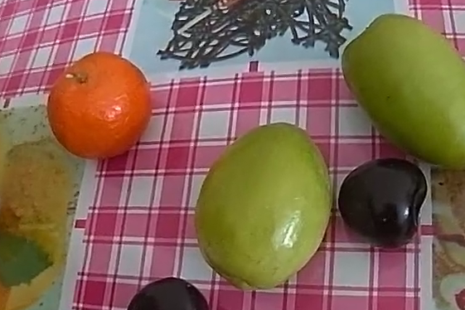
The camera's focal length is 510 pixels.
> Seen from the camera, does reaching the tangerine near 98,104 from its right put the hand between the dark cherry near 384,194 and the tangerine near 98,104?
yes
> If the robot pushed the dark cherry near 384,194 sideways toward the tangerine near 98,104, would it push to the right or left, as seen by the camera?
left
